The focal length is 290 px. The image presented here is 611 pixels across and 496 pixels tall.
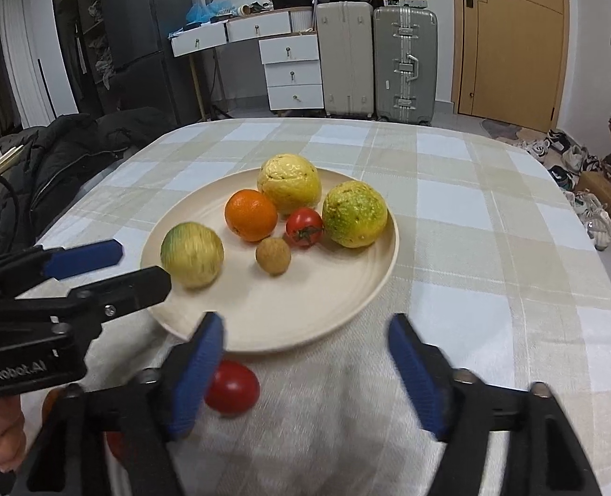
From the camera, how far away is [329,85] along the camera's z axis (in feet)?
4.79

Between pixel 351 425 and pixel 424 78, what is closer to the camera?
pixel 351 425

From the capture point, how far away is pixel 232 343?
6.58 inches

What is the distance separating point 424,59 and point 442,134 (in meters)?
1.20

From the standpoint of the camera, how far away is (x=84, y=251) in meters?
0.14

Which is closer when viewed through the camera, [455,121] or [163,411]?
[163,411]

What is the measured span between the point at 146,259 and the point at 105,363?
0.286 feet

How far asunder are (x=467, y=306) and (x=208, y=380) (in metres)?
0.17

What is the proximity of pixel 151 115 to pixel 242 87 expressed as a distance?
1.41m

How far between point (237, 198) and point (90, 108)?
9.693 ft

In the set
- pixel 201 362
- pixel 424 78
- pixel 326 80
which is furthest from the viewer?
pixel 326 80

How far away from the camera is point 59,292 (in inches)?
8.33

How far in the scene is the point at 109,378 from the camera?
0.493 ft

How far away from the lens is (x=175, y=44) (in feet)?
4.57

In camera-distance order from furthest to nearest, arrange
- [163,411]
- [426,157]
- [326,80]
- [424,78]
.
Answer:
[326,80] → [424,78] → [426,157] → [163,411]

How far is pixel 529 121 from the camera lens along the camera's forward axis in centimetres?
154.9

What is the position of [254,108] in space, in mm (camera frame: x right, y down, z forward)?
(-388, -1067, 1998)

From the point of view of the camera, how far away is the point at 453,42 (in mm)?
1392

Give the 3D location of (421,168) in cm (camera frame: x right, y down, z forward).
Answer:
(13.6, -9.3, 31.1)

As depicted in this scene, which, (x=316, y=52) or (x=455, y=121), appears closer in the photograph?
(x=316, y=52)

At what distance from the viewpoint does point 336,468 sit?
111 mm

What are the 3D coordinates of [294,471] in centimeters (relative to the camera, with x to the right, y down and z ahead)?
(-0.6, 11.1, 11.2)

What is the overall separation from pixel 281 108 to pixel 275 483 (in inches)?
71.84
